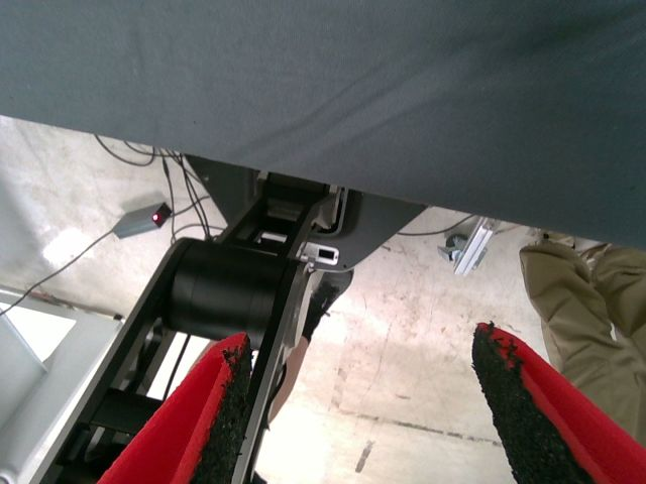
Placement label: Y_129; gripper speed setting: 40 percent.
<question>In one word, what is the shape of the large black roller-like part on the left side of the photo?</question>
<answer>Cylindrical</answer>
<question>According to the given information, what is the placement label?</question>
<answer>Y_129</answer>
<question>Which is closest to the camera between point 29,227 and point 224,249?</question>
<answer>point 224,249</answer>
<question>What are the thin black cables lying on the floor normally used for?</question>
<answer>Carrying electrical power or data</answer>
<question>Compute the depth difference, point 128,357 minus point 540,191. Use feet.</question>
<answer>0.8</answer>
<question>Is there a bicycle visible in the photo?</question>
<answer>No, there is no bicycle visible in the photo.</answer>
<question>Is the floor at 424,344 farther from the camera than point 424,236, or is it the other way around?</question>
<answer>floor at 424,344</answer>
